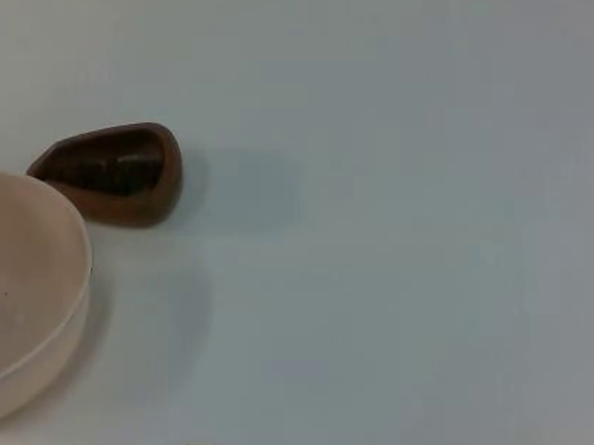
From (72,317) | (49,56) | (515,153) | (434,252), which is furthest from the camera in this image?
(49,56)

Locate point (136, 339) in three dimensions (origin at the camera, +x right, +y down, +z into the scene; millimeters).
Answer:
(-87, 63, 469)

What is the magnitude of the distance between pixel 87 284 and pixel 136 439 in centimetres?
8.2

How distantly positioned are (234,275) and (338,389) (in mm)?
96

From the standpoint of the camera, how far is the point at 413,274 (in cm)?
49.8

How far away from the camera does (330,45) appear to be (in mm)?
648

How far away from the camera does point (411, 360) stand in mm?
457

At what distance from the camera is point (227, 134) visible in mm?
584

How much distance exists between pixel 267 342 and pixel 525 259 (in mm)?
155

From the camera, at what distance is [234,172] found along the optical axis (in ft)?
1.83

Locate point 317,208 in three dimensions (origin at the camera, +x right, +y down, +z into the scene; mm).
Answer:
(13, -9, 535)

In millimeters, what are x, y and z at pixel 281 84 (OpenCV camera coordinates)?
(-11, -96, 618)

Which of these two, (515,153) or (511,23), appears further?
(511,23)

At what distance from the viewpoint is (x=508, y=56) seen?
0.63 metres

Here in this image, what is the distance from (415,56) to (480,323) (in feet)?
0.78

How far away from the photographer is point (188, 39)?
657 millimetres

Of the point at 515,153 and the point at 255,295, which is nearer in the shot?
the point at 255,295

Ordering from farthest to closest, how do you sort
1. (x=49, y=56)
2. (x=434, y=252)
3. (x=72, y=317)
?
1. (x=49, y=56)
2. (x=434, y=252)
3. (x=72, y=317)

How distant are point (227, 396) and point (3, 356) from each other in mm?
124

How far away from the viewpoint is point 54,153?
0.54m

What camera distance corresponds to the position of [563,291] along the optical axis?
0.49 metres

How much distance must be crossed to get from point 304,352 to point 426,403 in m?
0.07

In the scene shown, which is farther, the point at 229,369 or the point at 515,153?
the point at 515,153
